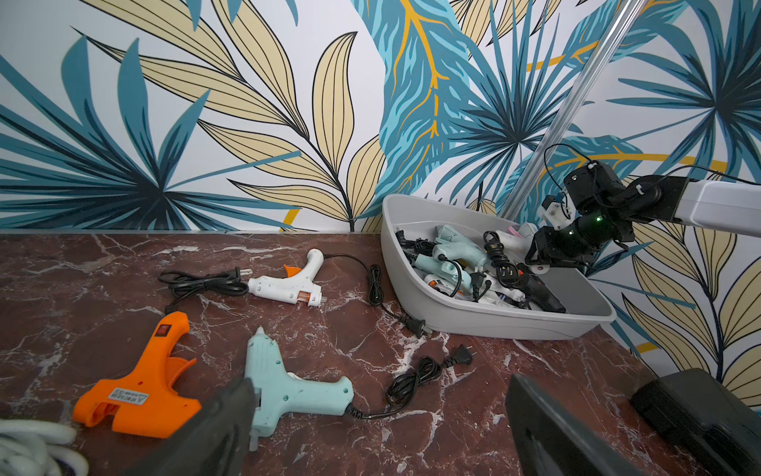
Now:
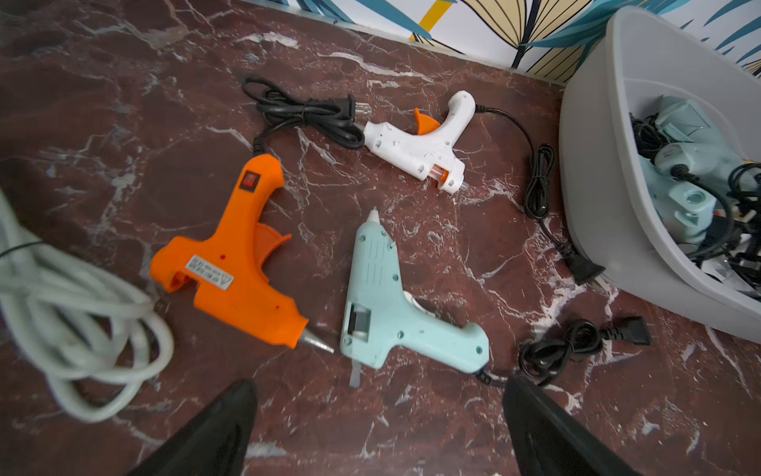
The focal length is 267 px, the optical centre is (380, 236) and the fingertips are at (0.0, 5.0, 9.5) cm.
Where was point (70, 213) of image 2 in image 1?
out of view
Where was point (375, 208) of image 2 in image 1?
[260, 326]
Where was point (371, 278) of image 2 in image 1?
[259, 367]
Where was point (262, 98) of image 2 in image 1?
[172, 281]
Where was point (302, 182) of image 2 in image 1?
[204, 326]
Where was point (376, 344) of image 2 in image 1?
[267, 409]
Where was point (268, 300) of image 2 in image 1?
[177, 403]
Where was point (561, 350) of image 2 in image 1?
[411, 379]
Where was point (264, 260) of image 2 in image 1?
[174, 380]
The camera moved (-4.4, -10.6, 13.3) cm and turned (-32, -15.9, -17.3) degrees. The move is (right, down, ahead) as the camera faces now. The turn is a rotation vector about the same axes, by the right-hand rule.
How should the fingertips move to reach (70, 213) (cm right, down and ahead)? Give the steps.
Same point in image 1: out of view, so can't triangulate
Estimated depth ≈ 17.7 cm
Right of the camera = (x - centre x) · depth / focal length = (70 - 380) · 17.7 / 267 = -20.6 cm
Down from the camera = (y - centre y) · depth / focal length = (213 - 236) · 17.7 / 267 = -1.5 cm
From the fingertips = (right, down, depth) - fingertips = (-20.6, -1.5, 17.7) - (0.0, 5.0, 9.5) = (-20.6, -6.5, 8.2) cm
Between the fingers? no
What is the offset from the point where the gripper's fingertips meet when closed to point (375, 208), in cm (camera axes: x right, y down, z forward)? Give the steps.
Same point in image 1: (260, 326)
Lens distortion: small, but non-square pixels can throw off triangulation
Estimated depth ≈ 22.5 cm
Right of the camera ≈ -0.4 cm
Down from the camera ≈ -2.2 cm
From the fingertips = (right, down, depth) - fingertips = (-0.4, -2.2, 22.5) - (0.0, 5.0, 9.5) = (-0.4, -7.2, 13.0) cm
Between the fingers? no
